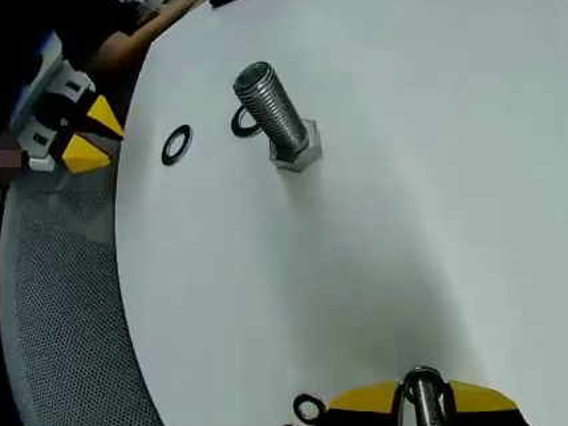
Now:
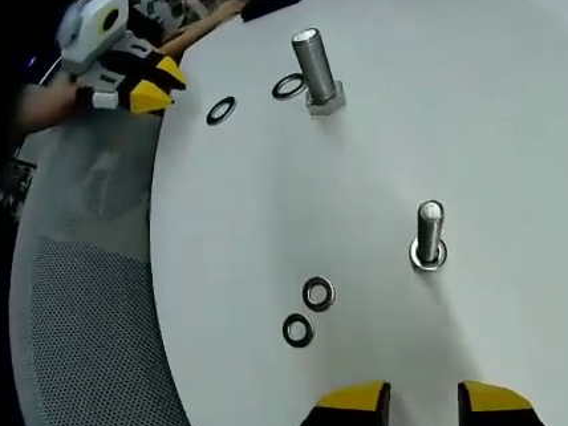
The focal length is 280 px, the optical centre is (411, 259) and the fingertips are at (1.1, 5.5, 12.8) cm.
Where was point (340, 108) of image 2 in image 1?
[315, 160]
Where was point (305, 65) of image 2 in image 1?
[262, 114]
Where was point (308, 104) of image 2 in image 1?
[273, 157]
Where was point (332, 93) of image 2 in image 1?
[302, 144]
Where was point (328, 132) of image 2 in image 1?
[301, 193]
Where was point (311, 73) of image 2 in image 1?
[271, 123]
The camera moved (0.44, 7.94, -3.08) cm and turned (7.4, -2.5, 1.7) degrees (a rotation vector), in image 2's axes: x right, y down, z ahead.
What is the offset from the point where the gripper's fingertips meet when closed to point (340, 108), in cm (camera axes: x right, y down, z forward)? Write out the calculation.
Match in image 1: (315, 160)
Lens distortion: too large to triangulate
Estimated depth ≈ 18.7 cm
Right of the camera ≈ -5.4 cm
Down from the camera ≈ -11.6 cm
From the fingertips = (right, down, depth) − fingertips = (-5.4, -11.6, 18.7) − (1.1, 5.5, 12.8) = (-6.5, -17.1, 5.9) cm
Between the fingers? no
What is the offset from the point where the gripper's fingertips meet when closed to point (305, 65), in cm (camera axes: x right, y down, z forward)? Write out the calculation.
Match in image 1: (262, 114)
Lens distortion: too large to triangulate
Estimated depth ≈ 14.5 cm
Right of the camera ≈ -7.1 cm
Down from the camera ≈ -13.0 cm
From the fingertips = (right, down, depth) − fingertips = (-7.1, -13.0, 14.5) − (1.1, 5.5, 12.8) = (-8.2, -18.5, 1.7) cm
Between the fingers? no
